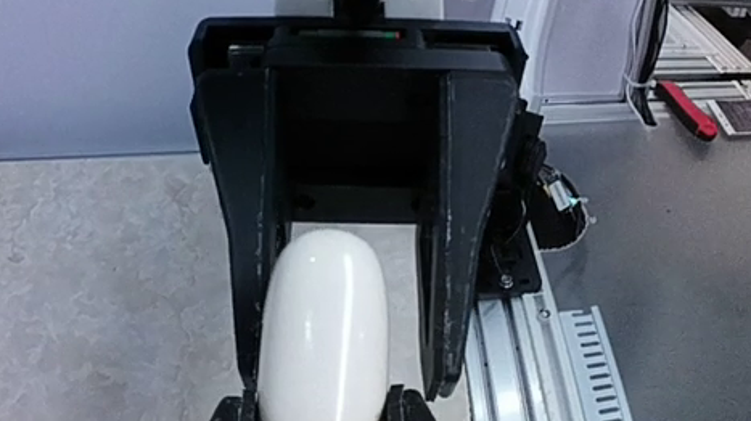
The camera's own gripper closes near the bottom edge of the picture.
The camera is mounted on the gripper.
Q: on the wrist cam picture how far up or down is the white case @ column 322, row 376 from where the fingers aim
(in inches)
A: 0.7 inches up.
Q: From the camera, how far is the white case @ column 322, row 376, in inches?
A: 3.3 inches.
